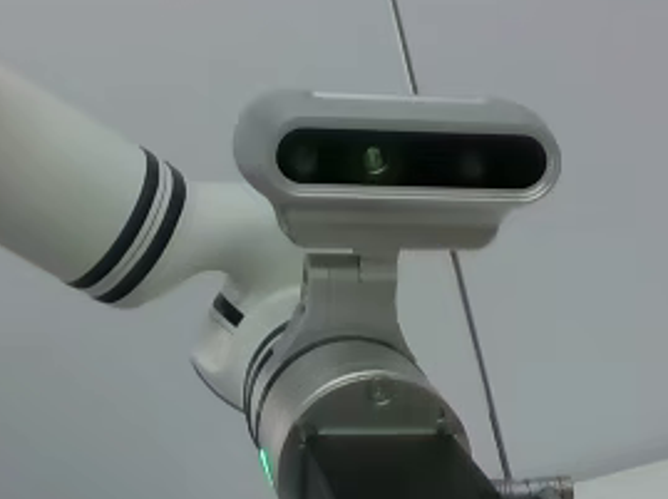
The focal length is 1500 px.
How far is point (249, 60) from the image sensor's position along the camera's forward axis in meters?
0.852

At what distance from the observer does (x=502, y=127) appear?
0.455 metres

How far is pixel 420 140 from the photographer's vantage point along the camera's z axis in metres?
0.449

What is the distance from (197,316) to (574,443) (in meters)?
0.236

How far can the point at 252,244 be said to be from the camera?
60.5 cm

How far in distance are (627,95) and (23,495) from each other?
41.9 centimetres

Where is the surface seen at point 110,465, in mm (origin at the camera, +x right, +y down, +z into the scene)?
(-130, 126, 868)

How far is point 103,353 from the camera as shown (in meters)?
0.862

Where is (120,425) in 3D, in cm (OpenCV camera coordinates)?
(-12.4, 10.2, 86.7)

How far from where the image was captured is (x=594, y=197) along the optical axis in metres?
0.879

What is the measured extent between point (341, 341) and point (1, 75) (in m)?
0.150

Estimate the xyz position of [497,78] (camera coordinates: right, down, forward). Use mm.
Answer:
(94, -98, 867)

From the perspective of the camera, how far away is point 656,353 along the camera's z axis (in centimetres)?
89.0

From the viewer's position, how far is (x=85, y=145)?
540 mm

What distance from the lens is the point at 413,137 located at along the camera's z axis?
448mm

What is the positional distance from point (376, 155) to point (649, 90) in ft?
1.521

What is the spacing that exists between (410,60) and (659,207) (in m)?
0.170

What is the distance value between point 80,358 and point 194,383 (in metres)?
0.067

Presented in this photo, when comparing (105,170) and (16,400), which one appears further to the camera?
(16,400)
